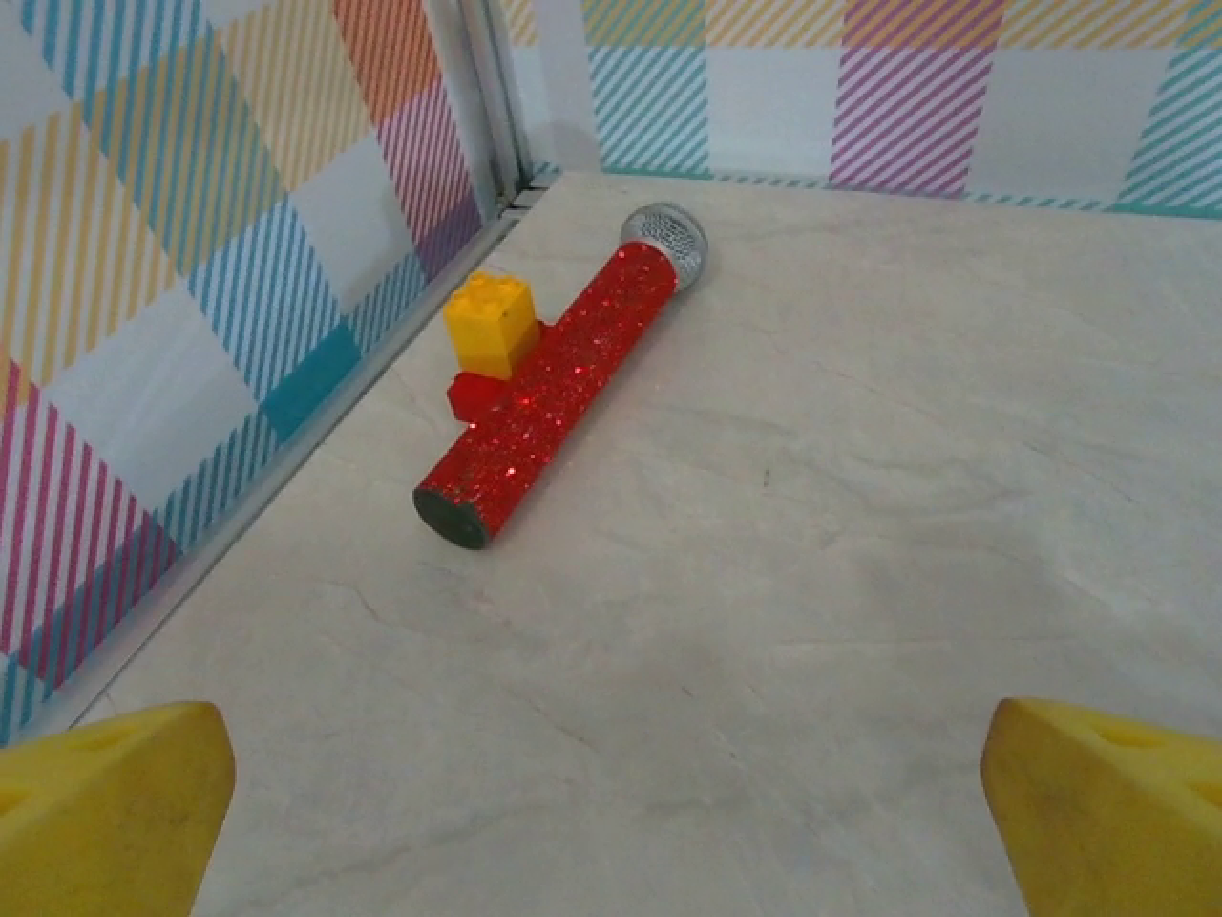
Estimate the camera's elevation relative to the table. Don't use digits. Twenty-five centimetres.
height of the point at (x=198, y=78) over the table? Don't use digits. Fifteen centimetres.
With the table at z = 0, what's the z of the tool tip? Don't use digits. Sixteen centimetres.
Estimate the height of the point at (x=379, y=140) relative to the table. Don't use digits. Six centimetres.
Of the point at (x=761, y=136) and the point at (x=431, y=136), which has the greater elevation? The point at (x=431, y=136).
